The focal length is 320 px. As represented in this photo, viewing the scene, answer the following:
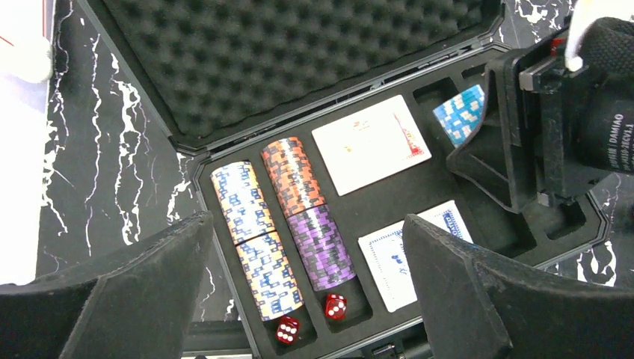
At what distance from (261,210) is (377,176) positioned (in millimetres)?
107

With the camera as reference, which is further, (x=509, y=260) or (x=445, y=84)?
(x=445, y=84)

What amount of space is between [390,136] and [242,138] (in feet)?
0.449

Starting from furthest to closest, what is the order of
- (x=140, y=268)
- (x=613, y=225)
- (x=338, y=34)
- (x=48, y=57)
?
(x=48, y=57) > (x=613, y=225) > (x=338, y=34) > (x=140, y=268)

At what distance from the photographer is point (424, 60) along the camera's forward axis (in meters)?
0.306

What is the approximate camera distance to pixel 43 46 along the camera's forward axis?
0.354 meters

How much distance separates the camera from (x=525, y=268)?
0.281 feet

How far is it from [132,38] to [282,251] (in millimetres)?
212

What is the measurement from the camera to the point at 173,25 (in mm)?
259

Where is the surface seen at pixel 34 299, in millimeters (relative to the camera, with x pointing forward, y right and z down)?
(54, -47, 20)

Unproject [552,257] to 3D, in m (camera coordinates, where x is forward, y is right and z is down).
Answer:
(0.277, 0.209, 0.065)

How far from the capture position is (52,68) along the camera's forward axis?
36.6 cm

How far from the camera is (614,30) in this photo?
0.152 meters

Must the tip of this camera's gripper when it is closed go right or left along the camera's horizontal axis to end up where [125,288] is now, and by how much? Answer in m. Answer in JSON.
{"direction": "left", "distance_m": 0.044}

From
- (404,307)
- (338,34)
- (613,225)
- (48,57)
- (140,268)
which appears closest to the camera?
(140,268)

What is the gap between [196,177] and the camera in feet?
0.989

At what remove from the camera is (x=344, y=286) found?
293mm

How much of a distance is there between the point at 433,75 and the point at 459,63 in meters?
0.028

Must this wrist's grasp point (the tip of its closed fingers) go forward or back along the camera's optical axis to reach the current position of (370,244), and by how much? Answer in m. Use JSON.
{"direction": "forward", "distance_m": 0.129}

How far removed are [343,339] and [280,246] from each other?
3.76 inches

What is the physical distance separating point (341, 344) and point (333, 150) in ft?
0.550

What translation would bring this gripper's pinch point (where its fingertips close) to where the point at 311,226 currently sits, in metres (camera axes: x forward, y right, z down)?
(0.123, 0.002, 0.019)

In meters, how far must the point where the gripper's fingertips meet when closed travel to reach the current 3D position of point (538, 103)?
0.141

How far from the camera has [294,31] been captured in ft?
0.946

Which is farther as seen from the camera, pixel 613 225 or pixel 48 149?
pixel 48 149

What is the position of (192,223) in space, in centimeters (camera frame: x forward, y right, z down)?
(12.8, -4.7, 1.6)

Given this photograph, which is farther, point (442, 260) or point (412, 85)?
point (412, 85)
